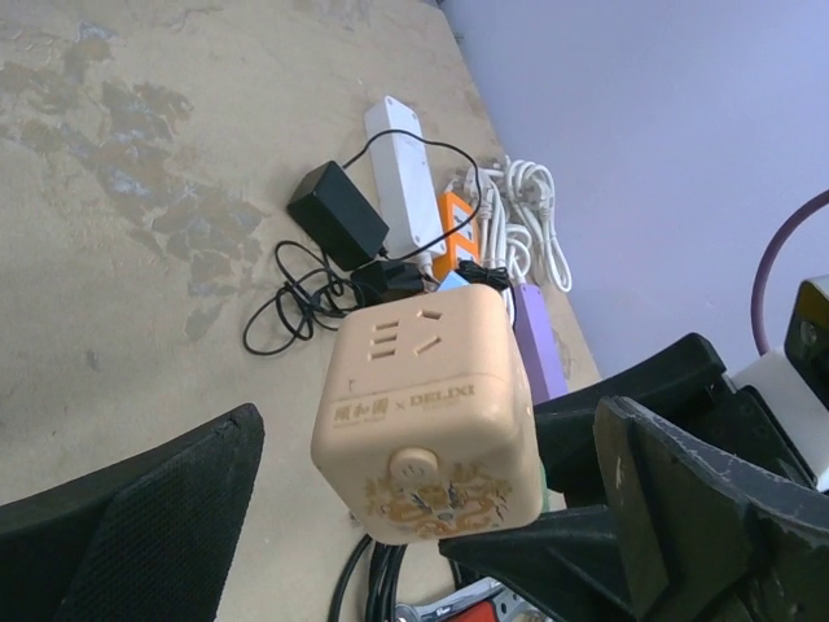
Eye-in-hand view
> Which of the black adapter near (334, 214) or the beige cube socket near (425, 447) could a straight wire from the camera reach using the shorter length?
the beige cube socket
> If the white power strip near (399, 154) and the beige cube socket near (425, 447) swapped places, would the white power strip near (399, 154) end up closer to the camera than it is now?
yes
